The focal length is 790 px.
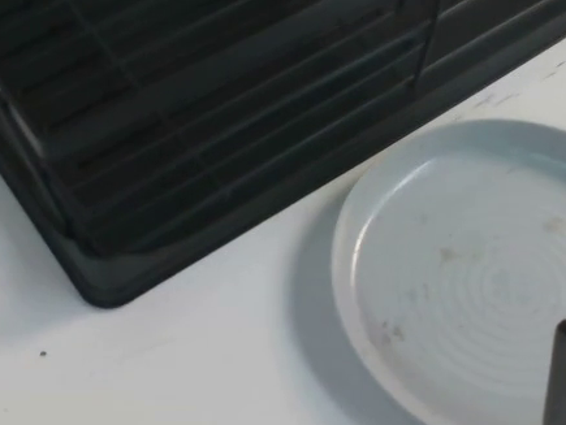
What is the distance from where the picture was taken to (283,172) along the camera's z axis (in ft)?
1.464

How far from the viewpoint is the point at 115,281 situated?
15.87 inches

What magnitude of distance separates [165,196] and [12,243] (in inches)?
3.32

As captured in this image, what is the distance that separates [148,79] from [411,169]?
0.551 ft

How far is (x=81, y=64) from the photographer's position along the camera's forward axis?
0.489 meters

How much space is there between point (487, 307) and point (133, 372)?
18.3 cm

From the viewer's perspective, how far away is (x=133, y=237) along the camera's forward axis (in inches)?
16.39

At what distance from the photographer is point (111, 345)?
1.314ft

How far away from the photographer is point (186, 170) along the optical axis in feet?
1.456

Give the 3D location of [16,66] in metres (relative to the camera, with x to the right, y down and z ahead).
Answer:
(-0.160, -0.088, 0.489)

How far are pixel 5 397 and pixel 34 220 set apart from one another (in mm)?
97

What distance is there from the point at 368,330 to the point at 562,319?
10.1cm

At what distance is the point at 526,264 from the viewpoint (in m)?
0.423

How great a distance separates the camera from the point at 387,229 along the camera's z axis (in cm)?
43.9

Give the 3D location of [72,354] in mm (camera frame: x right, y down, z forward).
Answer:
(-103, 70, 397)

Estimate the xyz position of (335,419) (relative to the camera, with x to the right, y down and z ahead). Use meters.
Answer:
(0.025, 0.099, 0.377)

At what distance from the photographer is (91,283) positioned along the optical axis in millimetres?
403

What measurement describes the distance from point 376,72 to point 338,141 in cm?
5.5
